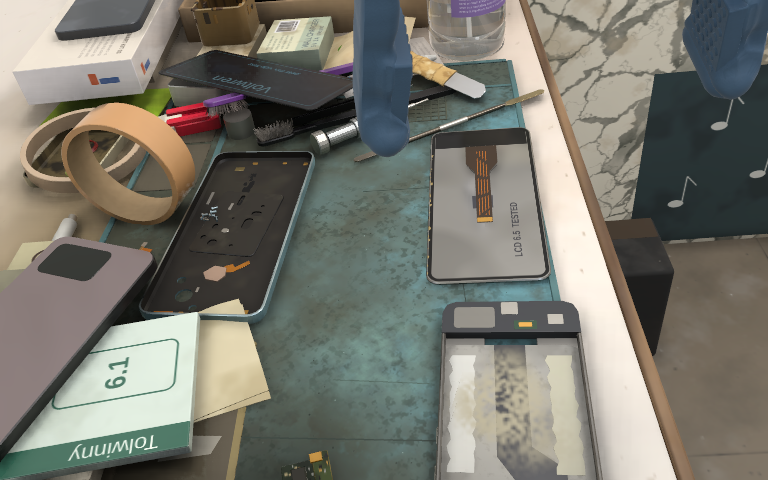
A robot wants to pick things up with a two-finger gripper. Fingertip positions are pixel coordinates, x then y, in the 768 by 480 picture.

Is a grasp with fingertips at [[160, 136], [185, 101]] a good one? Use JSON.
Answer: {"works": false, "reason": "finger_hits_object"}

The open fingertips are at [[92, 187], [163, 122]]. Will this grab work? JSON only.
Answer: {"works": true}

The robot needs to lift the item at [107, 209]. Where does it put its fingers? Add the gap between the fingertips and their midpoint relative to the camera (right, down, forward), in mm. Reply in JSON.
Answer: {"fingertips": [[148, 179], [181, 134]], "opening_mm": 50, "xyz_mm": [-141, -54, 460]}

